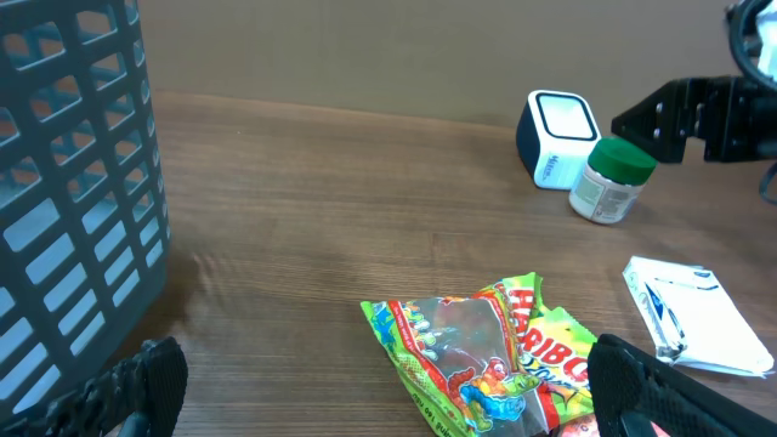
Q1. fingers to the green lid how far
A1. The gap is 0.423 m.

